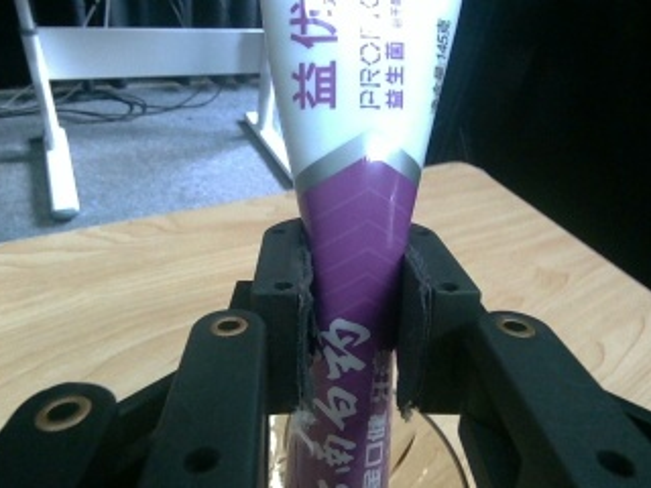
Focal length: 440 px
> How far is the point at [505, 125] from where the picture was taken? (in m) Reply in plain English.
It's about 1.516 m away.
> please estimate depth for the tube
(in m) Reply in plain English. (Use "null" if it's out of view.)
Looks like 0.085 m.
> Guess how far the point at [304, 423] is from the lens. (in m) Reply in plain English.
About 0.097 m from the camera.
